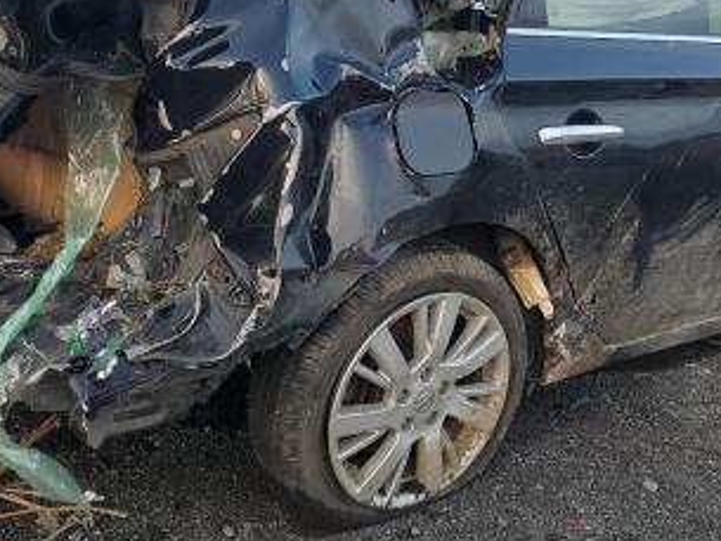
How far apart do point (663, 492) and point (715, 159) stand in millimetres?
992

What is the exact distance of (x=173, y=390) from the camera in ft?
8.64

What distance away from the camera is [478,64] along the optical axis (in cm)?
291

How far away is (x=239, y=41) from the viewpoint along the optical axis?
2.58 m

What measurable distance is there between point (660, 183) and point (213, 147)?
1.38 meters

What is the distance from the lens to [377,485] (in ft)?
10.1

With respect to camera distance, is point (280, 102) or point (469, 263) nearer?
point (280, 102)

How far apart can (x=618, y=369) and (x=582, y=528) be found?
1.06m

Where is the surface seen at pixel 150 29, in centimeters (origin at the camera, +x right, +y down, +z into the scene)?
(-48, -55, 265)

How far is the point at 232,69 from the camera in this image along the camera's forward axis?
2.58m

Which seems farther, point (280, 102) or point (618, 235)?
point (618, 235)

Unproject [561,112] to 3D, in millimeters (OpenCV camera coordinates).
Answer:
(532, -419, 3045)

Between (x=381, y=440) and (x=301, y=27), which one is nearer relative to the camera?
(x=301, y=27)

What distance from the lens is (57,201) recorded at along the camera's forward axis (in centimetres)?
303

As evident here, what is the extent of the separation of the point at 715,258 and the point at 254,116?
173 centimetres

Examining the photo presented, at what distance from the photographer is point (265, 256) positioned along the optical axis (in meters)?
2.61

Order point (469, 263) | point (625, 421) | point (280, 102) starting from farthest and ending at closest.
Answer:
point (625, 421) > point (469, 263) > point (280, 102)

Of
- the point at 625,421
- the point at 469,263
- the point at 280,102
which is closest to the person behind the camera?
the point at 280,102

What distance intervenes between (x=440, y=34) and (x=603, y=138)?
59 centimetres

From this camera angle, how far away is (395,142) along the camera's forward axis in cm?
274

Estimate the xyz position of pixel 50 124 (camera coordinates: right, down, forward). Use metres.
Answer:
(-0.77, -0.37, 2.96)

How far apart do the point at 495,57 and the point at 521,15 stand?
0.54 ft

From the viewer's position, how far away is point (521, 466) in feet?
11.5
